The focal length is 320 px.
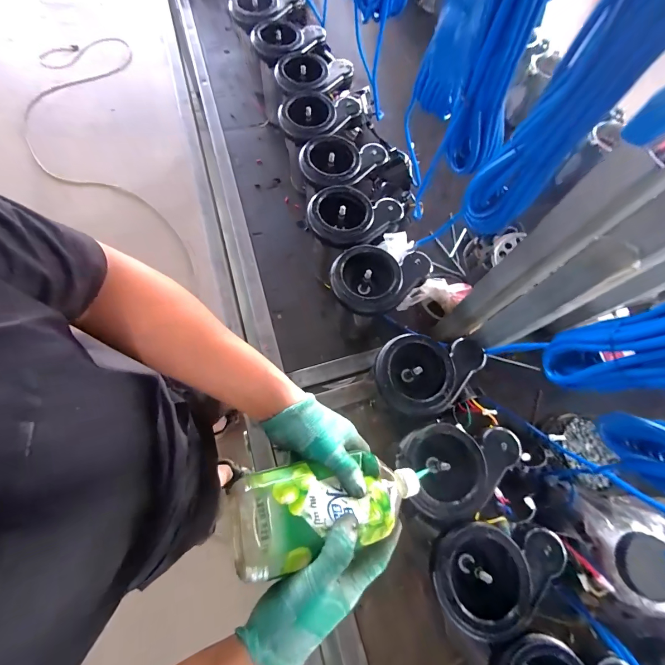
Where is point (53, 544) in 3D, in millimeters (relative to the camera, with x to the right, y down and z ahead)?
(-177, 135, 204)

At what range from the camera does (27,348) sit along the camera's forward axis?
202mm

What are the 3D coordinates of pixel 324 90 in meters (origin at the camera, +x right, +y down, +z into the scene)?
(-0.016, -0.514, 0.679)

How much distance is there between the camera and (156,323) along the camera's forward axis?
1.040ft

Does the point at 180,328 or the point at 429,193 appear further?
the point at 429,193

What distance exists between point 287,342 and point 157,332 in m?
0.436

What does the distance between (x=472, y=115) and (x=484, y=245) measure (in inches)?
13.30

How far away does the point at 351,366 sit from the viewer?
66.5 centimetres

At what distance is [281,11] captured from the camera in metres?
0.754

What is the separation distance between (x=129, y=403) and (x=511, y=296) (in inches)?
17.66

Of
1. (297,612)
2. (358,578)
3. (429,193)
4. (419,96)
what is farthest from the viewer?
(429,193)

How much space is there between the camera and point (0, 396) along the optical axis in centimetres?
17.9

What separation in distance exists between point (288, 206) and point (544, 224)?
0.579 meters

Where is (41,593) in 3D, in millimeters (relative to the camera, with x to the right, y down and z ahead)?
(-172, 155, 190)

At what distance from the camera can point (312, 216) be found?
0.568 m

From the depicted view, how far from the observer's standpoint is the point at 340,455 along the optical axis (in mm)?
341

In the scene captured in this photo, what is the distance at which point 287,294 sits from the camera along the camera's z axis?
76.2 centimetres

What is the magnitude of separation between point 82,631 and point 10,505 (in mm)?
109

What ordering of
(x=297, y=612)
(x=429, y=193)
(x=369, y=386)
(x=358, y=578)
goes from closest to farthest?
(x=297, y=612)
(x=358, y=578)
(x=369, y=386)
(x=429, y=193)

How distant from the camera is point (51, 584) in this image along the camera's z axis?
19.6 centimetres

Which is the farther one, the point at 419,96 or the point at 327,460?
the point at 419,96

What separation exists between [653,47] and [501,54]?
124 millimetres

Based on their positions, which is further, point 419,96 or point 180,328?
point 419,96
